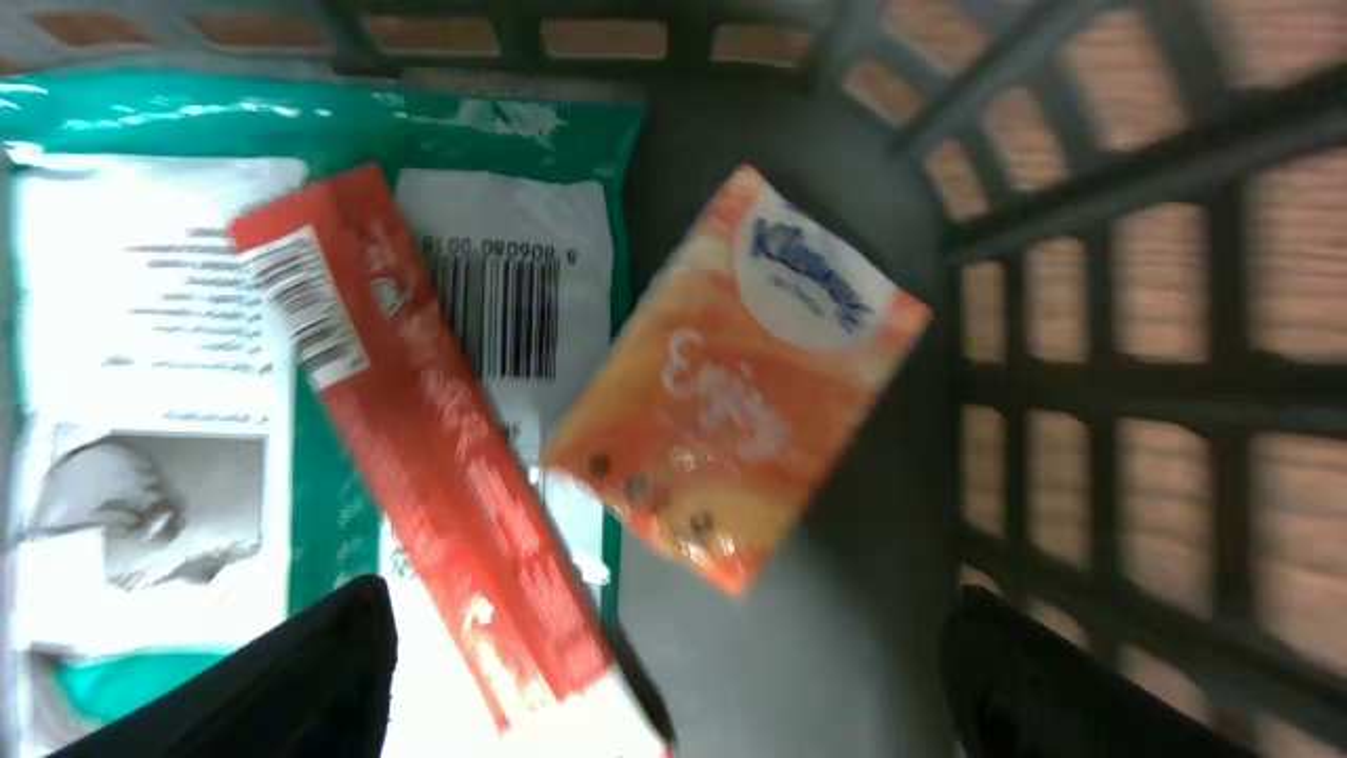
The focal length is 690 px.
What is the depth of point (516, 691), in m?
0.152
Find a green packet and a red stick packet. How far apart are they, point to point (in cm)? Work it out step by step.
Green packet: at (165, 396), depth ≈ 14.7 cm
Red stick packet: at (325, 243), depth ≈ 14.4 cm
Offset in the image plane ≈ 4.9 cm
Depth offset = 14.7 - 14.4 = 0.3 cm
Straight-line distance = sqrt(offset in the image plane^2 + depth offset^2) = sqrt(4.9^2 + 0.3^2) = 4.9 cm
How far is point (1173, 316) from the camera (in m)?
0.100
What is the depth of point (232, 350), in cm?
14.8
